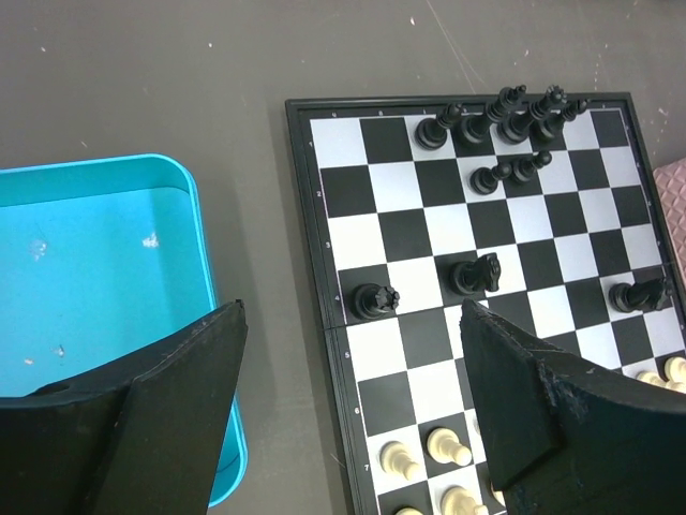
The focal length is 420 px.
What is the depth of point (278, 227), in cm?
29.2
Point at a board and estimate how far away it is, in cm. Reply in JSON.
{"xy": [393, 214], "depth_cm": 29.4}
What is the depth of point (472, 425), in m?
0.284
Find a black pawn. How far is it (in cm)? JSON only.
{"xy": [512, 129], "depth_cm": 32.1}
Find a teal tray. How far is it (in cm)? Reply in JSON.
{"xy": [105, 263], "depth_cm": 25.7}
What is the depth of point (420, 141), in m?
0.304
